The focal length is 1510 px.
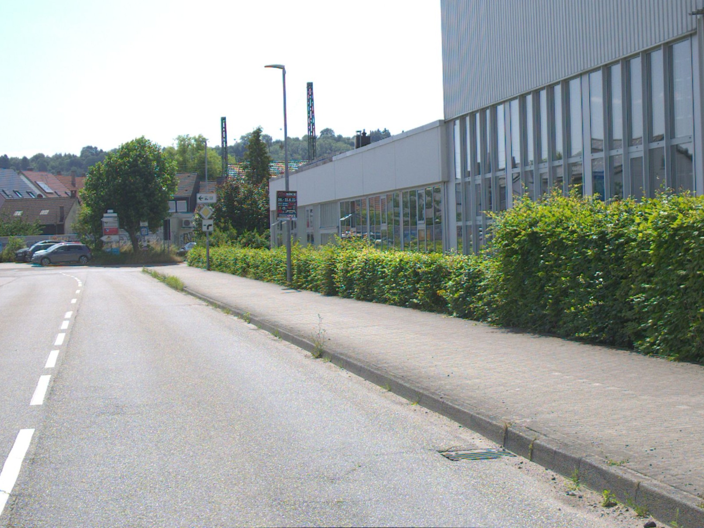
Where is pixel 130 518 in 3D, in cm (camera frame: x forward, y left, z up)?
(838, 123, -141)

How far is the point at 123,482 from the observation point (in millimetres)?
9596

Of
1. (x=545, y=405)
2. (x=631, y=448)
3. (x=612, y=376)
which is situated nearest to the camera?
(x=631, y=448)

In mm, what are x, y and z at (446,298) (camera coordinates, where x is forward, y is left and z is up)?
(26632, -1666, -596)

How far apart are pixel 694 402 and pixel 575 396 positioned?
4.03 ft

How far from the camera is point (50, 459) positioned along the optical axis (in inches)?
418

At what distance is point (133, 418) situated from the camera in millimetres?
13189

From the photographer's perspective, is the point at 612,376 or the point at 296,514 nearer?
the point at 296,514

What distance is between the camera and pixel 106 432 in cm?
1222

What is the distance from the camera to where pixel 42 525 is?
8.26 m

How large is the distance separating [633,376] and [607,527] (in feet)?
20.5

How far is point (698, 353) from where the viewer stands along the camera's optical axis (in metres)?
15.1

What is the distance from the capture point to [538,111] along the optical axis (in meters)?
31.0

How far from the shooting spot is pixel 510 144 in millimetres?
33363

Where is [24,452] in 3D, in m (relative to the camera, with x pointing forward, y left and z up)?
(10.94, 2.37, -1.36)

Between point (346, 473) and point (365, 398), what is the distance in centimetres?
484

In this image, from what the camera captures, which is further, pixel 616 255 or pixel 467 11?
pixel 467 11

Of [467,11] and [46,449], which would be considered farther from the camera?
[467,11]

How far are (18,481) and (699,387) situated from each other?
614 cm

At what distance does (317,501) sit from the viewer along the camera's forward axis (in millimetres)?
8918

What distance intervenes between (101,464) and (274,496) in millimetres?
1754

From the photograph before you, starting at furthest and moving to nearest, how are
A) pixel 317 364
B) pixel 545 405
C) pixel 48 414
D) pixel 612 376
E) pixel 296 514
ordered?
1. pixel 317 364
2. pixel 612 376
3. pixel 48 414
4. pixel 545 405
5. pixel 296 514

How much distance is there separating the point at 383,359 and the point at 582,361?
2742 millimetres
